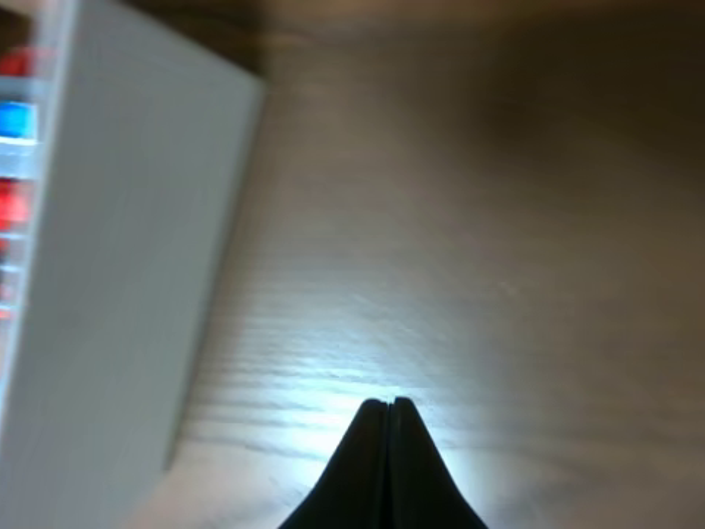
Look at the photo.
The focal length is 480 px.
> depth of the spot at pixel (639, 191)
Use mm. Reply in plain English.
The spot at pixel (639, 191) appears at a camera distance of 171mm.
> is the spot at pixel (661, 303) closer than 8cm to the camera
No
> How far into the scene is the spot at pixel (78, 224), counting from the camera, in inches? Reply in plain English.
In camera coordinates, the spot at pixel (78, 224) has a depth of 5in.
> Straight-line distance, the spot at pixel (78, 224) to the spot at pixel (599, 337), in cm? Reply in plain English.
A straight line from the spot at pixel (78, 224) to the spot at pixel (599, 337) would be 18cm long.
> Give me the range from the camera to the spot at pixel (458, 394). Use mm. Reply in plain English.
The camera sees the spot at pixel (458, 394) at a depth of 197mm.
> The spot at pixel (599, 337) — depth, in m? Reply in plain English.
Measured from the camera, the spot at pixel (599, 337) is 0.18m away.
